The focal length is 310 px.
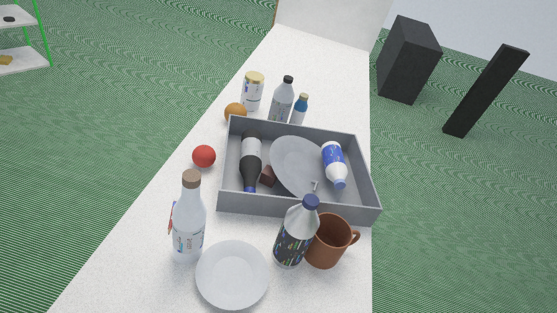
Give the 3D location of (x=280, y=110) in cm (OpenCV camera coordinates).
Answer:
(0.5, -14.4, 97.4)

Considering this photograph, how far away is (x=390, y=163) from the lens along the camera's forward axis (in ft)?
7.089

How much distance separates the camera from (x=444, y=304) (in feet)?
4.720

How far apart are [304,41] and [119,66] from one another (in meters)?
1.467

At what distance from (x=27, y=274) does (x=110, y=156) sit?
665mm

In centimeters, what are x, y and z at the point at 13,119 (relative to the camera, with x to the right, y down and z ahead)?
(-145.0, -20.2, 168.7)

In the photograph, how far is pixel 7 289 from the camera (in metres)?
1.096

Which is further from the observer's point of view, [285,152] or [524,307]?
[524,307]

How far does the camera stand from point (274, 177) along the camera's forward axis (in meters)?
0.801

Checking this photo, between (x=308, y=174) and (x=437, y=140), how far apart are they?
2.090 metres

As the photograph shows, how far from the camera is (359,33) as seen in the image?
173.6 cm

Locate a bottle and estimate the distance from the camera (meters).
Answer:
(250,158), 0.804 meters

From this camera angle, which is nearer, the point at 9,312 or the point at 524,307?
the point at 9,312

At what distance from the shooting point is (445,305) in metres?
1.438

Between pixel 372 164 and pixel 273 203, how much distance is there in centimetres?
153.6

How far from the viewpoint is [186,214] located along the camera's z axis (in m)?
0.525

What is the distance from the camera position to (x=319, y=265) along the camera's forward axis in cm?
67.5

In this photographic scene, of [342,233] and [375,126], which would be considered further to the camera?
[375,126]
